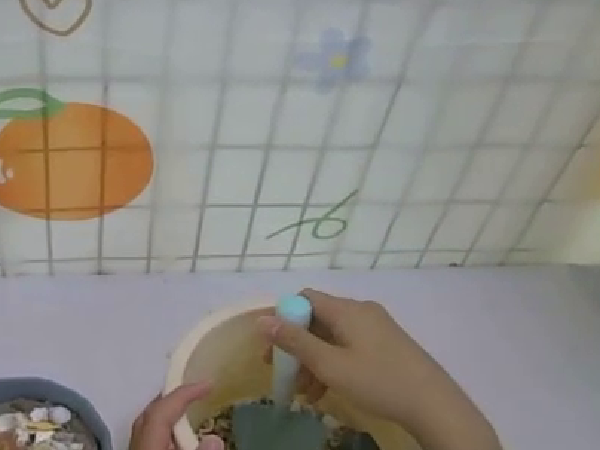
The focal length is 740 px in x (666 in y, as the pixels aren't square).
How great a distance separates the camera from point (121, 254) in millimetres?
776

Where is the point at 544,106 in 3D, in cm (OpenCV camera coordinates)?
(22.3, -12.6, 73.6)

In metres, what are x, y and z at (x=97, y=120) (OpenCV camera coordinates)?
(-0.177, -0.100, 0.621)

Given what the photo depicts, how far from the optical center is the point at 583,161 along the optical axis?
806 mm

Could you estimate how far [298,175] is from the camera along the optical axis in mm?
731

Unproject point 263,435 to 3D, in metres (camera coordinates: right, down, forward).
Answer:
(-0.033, 0.183, 0.616)

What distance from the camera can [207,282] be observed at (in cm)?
82.2

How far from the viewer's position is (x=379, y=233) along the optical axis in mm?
837

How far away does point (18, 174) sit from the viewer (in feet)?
2.116

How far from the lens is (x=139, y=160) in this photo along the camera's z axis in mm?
674

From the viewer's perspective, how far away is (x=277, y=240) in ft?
2.654

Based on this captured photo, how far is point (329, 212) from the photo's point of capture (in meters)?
0.789
